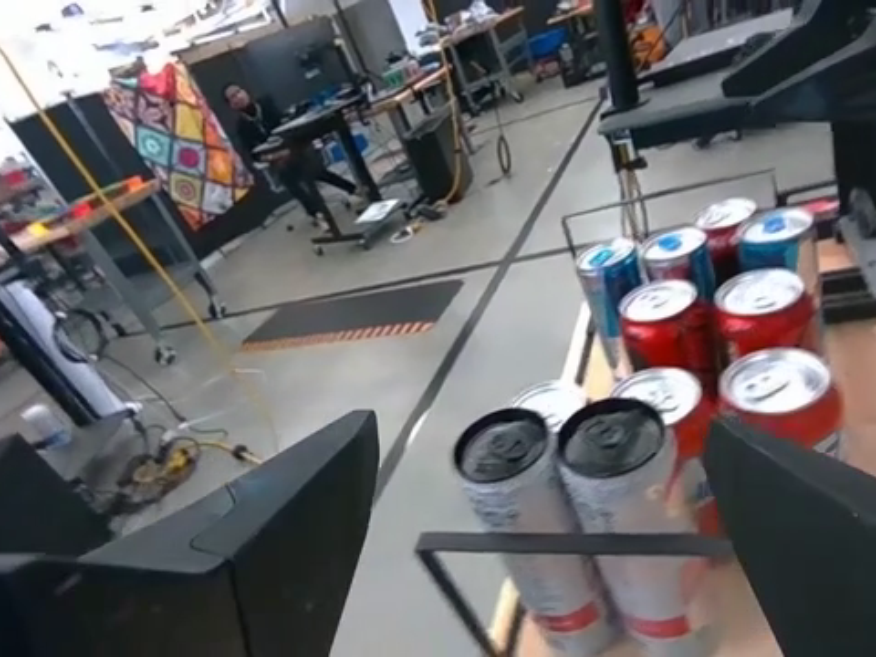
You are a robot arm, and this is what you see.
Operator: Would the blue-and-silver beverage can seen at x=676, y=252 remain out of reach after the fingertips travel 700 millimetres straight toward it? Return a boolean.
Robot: False
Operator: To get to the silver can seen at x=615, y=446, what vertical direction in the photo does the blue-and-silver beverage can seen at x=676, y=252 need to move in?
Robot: down
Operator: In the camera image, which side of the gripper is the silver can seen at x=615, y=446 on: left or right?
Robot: right
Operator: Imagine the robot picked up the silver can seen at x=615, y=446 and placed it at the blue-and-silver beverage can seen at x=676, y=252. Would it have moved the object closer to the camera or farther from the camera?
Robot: farther
